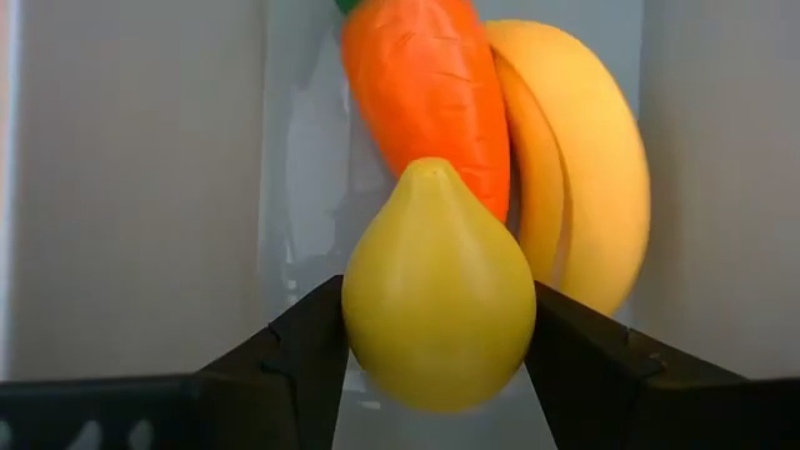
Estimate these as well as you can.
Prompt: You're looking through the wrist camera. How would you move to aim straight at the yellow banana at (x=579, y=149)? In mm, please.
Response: 32 mm right and 40 mm up.

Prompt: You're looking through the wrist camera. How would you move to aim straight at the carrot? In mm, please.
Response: 7 mm left and 64 mm up.

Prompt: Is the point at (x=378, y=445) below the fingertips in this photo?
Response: Yes.

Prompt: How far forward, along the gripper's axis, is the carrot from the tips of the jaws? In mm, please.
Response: 7 mm.

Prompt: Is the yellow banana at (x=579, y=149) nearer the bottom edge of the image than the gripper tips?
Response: No.

